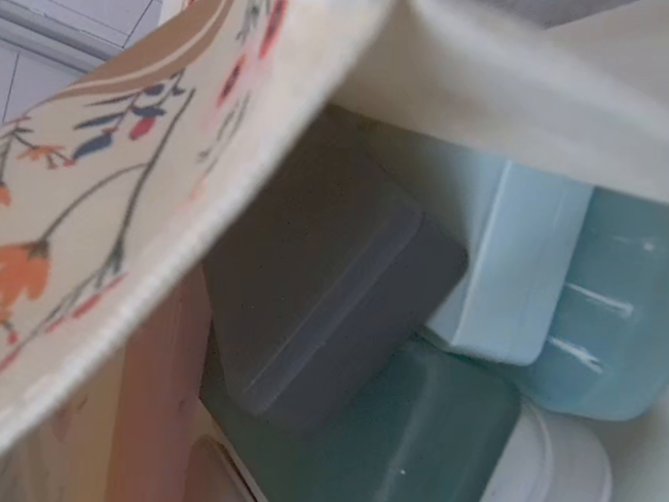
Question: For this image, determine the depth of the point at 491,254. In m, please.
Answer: 0.169 m

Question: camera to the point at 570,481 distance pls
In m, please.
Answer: 0.186 m

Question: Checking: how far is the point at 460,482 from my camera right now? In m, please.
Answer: 0.175 m

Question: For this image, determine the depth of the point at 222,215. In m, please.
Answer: 0.065 m

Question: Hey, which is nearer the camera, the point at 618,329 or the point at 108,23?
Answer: The point at 618,329

